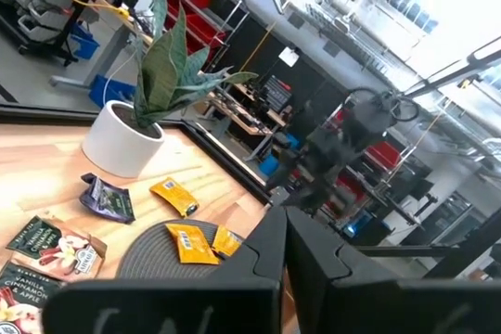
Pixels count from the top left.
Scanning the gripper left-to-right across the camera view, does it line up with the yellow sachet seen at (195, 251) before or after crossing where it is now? before
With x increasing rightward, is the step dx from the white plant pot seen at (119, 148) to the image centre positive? yes
